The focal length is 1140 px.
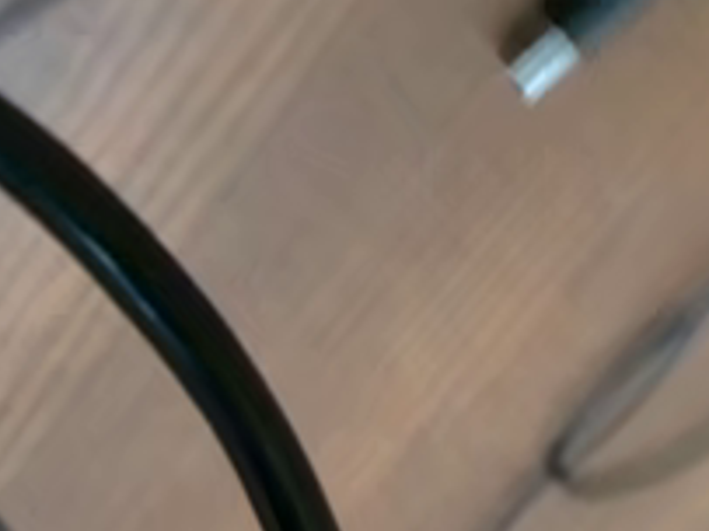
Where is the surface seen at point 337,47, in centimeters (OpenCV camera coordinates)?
(-0.3, -3.8, 20.3)

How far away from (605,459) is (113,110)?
0.262 m

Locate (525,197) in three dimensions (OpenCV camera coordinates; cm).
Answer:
(3.9, -1.5, 26.1)

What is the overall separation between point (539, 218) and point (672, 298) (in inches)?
3.14

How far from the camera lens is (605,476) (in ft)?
1.342

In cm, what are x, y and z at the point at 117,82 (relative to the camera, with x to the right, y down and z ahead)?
(-3.8, -2.9, 18.7)

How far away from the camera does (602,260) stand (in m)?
0.298

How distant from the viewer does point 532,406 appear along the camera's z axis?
1.118 feet

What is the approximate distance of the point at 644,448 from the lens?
40.5 cm

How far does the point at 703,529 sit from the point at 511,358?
24.8 centimetres

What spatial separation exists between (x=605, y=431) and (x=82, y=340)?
21.0 centimetres

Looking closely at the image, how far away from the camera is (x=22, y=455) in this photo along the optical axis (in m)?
0.244

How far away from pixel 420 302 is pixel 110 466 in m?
0.082

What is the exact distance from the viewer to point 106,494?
27.0 centimetres

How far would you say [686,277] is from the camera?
12.85 inches

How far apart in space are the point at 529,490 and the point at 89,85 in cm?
25.0

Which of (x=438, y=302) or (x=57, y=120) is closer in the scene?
(x=57, y=120)

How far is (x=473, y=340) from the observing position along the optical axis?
11.70 inches

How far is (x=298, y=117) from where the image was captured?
21.1cm
